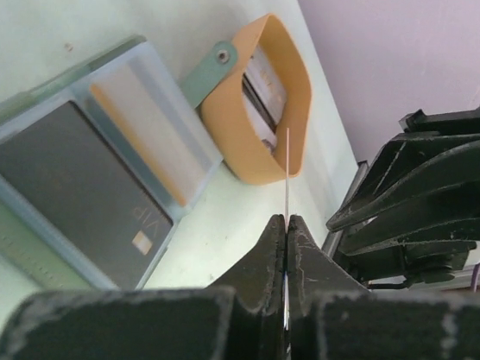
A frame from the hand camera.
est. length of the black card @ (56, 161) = 85 millimeters
